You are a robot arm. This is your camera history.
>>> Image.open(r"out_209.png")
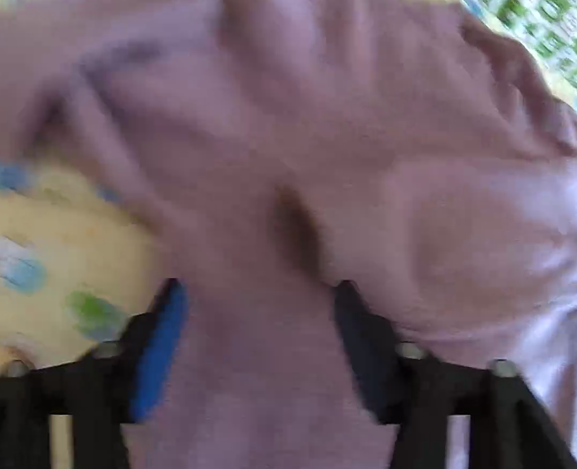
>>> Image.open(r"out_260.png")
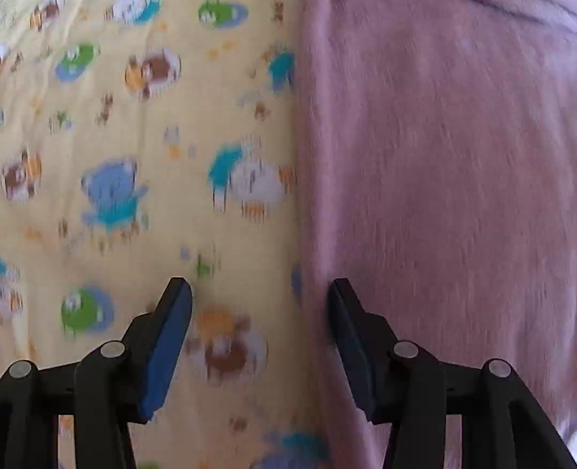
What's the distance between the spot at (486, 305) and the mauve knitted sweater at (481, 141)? 3.0 inches
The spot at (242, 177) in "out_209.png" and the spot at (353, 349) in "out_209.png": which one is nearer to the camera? the spot at (353, 349) in "out_209.png"
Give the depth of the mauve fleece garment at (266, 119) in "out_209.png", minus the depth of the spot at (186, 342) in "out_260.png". 2.1 inches
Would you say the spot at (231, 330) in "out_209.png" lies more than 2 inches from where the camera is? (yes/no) yes
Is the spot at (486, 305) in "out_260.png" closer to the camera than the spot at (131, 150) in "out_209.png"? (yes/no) yes
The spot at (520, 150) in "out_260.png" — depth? 5.5 inches
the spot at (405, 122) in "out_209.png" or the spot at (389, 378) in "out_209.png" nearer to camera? the spot at (389, 378) in "out_209.png"
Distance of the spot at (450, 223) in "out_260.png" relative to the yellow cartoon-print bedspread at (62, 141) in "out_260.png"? 7.3 inches
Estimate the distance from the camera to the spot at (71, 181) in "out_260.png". 5.0 inches
